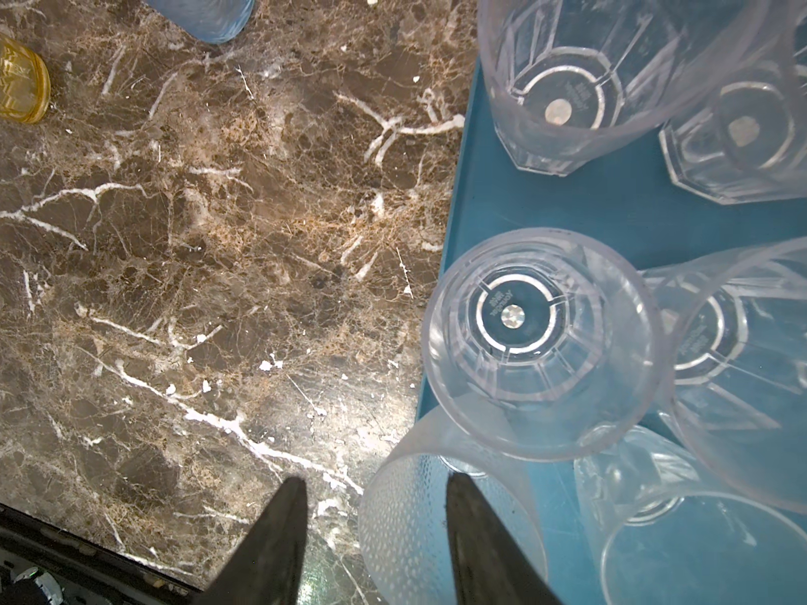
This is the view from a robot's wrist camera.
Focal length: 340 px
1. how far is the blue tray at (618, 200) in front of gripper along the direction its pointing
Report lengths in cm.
approximately 13cm
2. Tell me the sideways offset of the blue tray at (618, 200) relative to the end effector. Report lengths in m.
0.13m right
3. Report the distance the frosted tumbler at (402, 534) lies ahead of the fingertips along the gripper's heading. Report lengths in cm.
approximately 3cm
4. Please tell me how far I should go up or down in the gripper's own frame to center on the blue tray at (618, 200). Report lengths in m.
0.05m up
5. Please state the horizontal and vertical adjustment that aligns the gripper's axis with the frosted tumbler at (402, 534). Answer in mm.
11mm right / 64mm down
